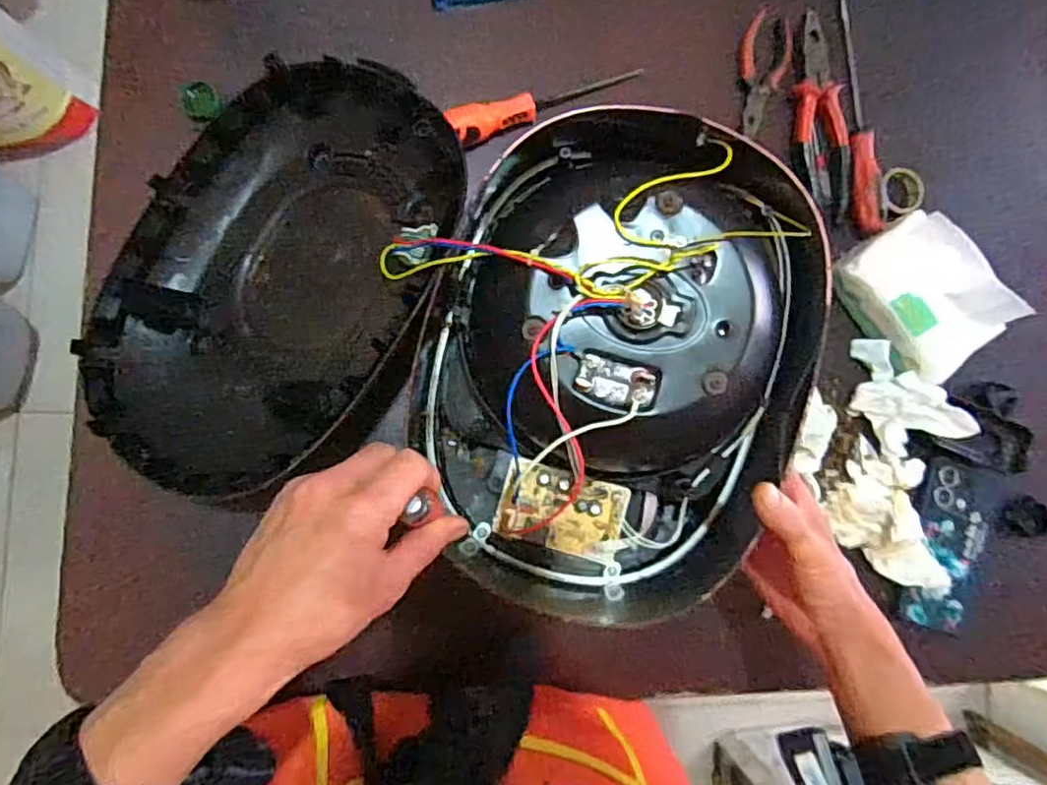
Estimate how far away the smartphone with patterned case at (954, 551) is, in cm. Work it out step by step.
Edges: (960, 462), (931, 630)
True size across the line of sight ≈ 16.6 cm
Size in pixels = sqrt((960 - 931)^2 + (630 - 462)^2) = 170 px
Focal length ≈ 630 px
Depth = focal length * true size / size in pixels = 630 * 16.6 / 170 = 61.5 cm
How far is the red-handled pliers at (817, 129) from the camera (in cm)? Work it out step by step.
Edges: (817, 11), (821, 208)
True size across the line of sight ≈ 19.6 cm
Size in pixels = sqrt((821 - 817)^2 + (208 - 11)^2) = 197 px
Depth = focal length * true size / size in pixels = 630 * 19.6 / 197 = 62.7 cm
